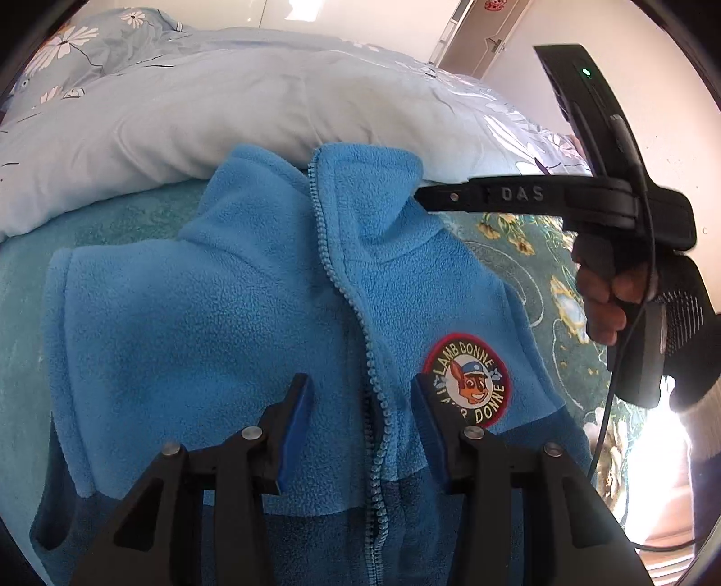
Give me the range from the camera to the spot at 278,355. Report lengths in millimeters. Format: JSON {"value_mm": 114}
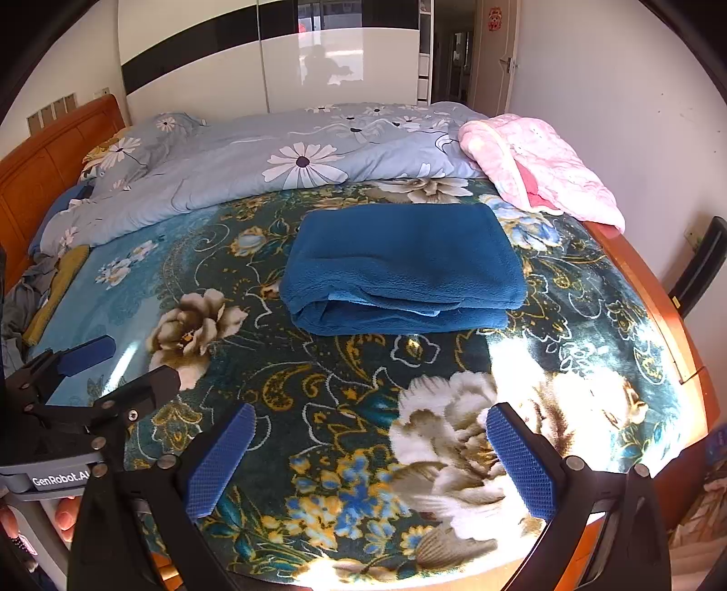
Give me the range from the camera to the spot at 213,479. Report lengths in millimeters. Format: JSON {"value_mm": 71}
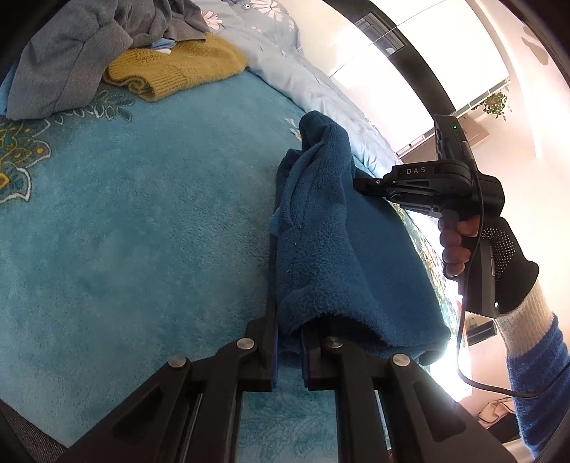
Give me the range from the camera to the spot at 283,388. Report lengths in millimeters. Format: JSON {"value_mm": 136}
